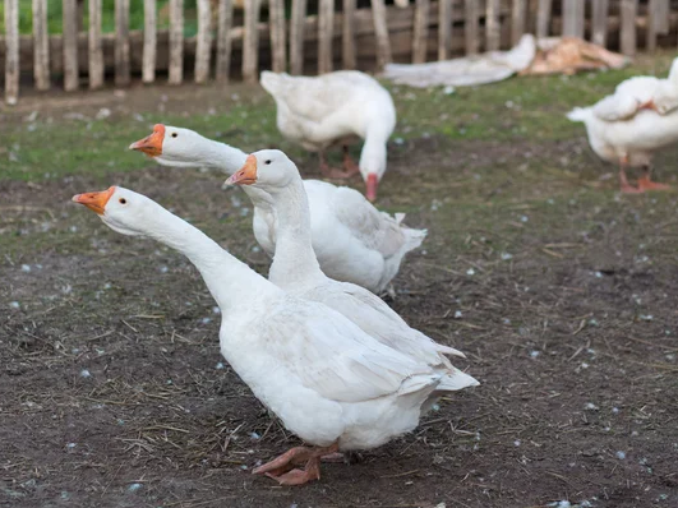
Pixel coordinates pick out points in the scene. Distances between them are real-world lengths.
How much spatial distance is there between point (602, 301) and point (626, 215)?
1629 millimetres

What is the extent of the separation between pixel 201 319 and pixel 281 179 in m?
1.54

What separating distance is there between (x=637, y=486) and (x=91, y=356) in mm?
2776

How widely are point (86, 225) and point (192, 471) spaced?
3388 mm

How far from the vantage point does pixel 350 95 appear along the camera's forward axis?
27.2 feet

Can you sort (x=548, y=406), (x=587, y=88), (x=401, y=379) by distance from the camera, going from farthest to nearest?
(x=587, y=88) > (x=548, y=406) > (x=401, y=379)

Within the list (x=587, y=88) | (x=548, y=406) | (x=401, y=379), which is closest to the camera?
(x=401, y=379)

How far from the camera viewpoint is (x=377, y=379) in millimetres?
3800

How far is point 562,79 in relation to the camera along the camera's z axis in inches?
441

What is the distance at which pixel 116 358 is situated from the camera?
16.8ft

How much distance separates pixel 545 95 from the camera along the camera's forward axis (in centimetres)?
1068

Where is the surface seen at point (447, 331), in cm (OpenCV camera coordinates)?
(63, 45, 568)

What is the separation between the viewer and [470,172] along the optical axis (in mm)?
8554

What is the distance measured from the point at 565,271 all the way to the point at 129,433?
332 cm

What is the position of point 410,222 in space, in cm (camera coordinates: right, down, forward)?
(54, -24, 735)

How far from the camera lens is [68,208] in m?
7.41

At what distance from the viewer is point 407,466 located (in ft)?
14.0

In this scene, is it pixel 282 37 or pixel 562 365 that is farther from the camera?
pixel 282 37

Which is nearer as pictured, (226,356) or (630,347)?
(226,356)

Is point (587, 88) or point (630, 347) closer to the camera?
point (630, 347)

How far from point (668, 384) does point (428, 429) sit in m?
1.36

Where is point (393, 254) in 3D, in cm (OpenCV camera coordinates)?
(33, 0, 581)

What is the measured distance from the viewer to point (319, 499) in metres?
3.98
